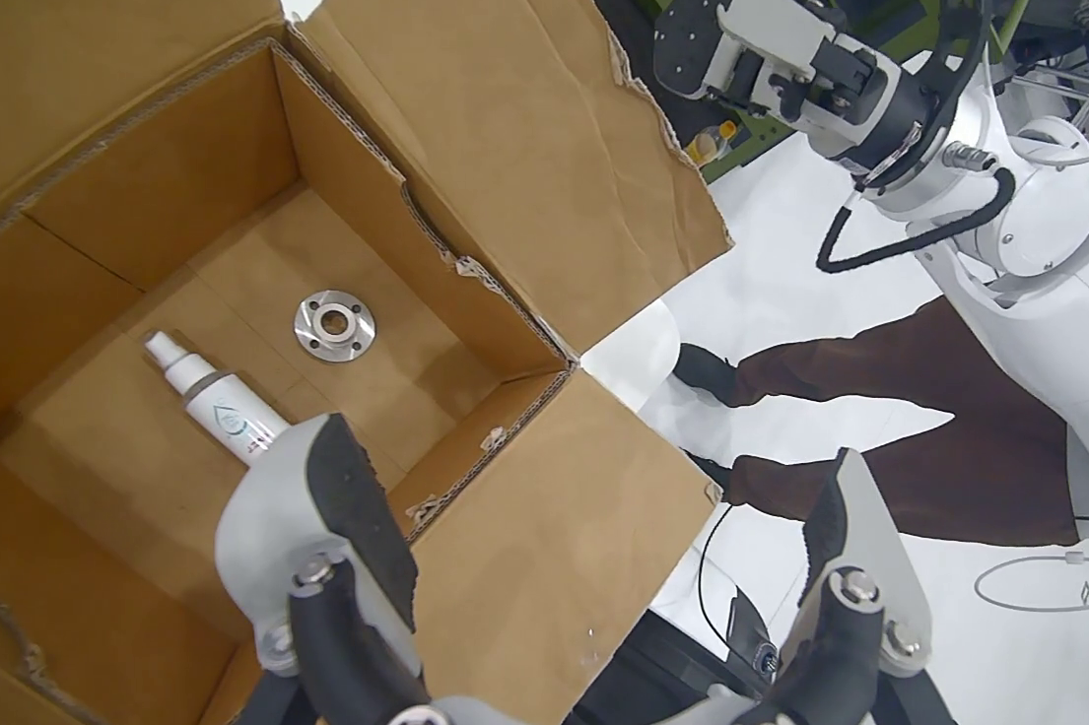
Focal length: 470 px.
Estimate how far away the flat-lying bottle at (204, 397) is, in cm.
31.3
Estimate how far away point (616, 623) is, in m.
0.262
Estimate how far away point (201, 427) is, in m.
0.348
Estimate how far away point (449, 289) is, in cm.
33.4
